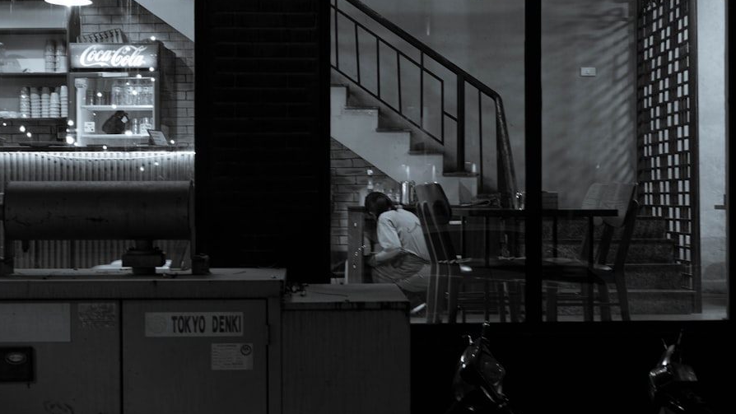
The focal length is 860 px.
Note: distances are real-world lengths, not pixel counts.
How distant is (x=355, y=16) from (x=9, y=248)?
2537 mm

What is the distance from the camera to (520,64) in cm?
504

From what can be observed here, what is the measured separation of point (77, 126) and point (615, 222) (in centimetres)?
349

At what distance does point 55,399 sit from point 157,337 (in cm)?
40

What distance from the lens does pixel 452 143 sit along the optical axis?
5.09m

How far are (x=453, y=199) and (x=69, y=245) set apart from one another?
220cm

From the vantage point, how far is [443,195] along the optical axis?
199 inches

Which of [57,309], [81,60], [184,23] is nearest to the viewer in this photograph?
[57,309]

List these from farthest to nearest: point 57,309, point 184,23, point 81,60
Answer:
point 81,60
point 184,23
point 57,309

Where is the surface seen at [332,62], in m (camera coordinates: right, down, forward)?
(-0.20, -0.81, 4.84)

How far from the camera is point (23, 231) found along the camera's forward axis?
3.04m

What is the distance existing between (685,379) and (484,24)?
8.62 ft

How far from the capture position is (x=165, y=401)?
117 inches

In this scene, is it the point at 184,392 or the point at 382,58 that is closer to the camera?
the point at 184,392

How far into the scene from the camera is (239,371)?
3003mm

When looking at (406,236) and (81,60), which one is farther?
(81,60)

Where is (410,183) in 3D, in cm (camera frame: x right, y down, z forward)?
(25, -13, 505)

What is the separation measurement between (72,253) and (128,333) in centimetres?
207

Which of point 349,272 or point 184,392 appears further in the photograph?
point 349,272

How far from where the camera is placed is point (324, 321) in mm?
3119

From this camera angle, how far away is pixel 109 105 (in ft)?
21.2

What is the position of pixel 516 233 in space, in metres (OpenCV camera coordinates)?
(0.86, 0.15, 5.00)

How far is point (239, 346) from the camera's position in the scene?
2.99 metres
